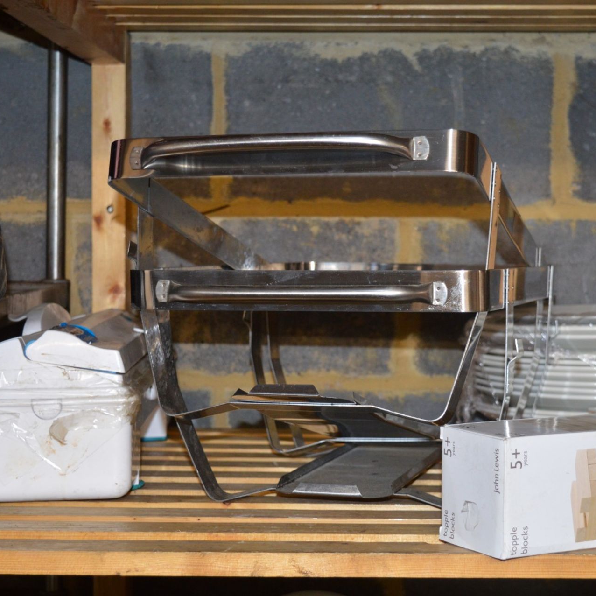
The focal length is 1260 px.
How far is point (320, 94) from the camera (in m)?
1.566
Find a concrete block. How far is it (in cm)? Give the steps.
Location: (401, 97)
Edges: (226, 73), (548, 113)
Span in pixels = sqrt((548 - 226)**2 + (113 - 73)**2) = 324 px
Physical span ~ 40.5 cm
Depth = focal length * physical span / span in pixels = 1260 * 40.5 / 324 = 157.5 cm
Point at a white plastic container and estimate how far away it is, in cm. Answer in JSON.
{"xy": [58, 412], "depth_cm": 121.4}
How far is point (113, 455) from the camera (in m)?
1.228
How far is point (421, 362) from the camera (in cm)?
159.1
